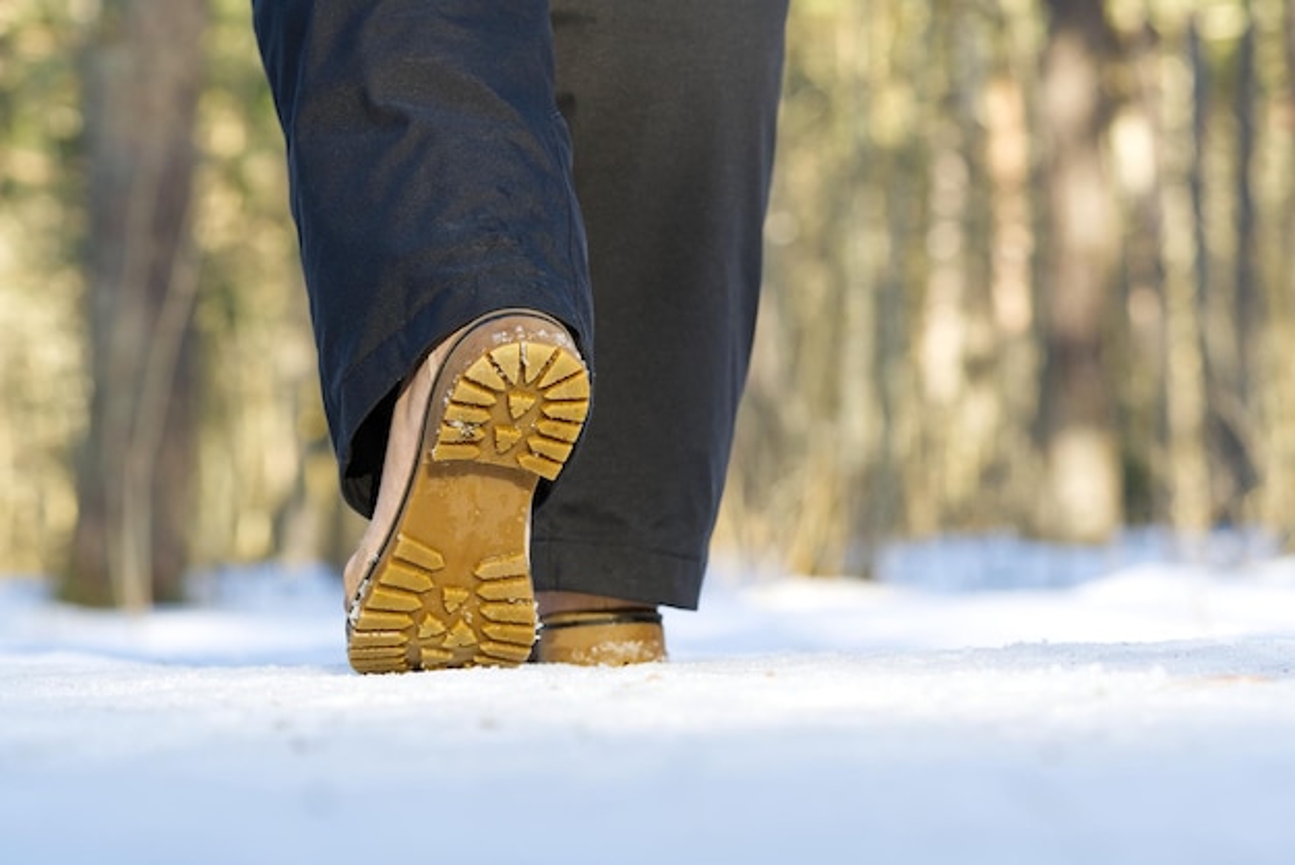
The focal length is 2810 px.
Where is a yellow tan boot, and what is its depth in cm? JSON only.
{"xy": [464, 497], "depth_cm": 174.2}
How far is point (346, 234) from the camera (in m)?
1.79
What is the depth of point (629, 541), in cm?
197.9
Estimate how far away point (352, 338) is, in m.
1.77
